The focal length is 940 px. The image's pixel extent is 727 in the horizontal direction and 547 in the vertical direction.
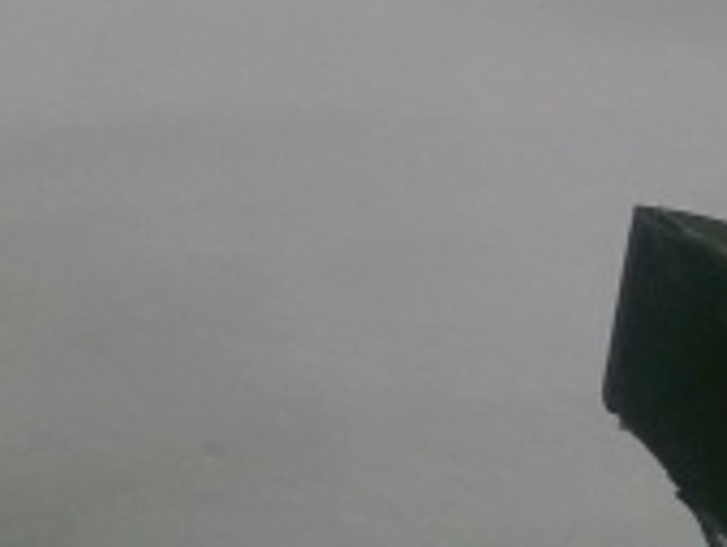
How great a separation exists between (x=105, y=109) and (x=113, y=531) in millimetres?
78

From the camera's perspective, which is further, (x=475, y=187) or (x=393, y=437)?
(x=475, y=187)

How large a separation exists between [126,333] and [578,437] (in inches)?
2.80

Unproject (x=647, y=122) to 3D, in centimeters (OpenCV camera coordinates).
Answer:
(5.5, -3.0, 20.1)

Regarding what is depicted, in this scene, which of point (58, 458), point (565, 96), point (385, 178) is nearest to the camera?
point (58, 458)

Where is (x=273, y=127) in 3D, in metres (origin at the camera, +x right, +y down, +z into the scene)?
(-0.017, -0.027, 0.174)

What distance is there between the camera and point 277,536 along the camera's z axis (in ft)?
0.428

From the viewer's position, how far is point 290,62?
0.604ft

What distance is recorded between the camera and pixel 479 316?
16.2 cm

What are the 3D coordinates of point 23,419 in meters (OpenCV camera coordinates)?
(-0.049, 0.021, 0.128)

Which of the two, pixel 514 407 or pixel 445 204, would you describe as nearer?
pixel 514 407

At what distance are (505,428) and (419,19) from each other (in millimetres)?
93

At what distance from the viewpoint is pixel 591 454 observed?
15.3cm

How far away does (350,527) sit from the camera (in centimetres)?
13.4

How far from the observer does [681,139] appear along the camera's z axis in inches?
7.89

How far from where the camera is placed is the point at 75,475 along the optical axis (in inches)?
4.96

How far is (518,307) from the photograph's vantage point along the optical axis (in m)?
0.165

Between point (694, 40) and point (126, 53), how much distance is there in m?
0.125

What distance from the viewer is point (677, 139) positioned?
0.200 meters

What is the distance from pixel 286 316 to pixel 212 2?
0.075 metres

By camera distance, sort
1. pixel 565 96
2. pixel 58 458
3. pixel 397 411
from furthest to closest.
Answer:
pixel 565 96 → pixel 397 411 → pixel 58 458

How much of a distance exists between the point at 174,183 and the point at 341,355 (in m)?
0.042

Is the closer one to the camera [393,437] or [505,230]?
[393,437]
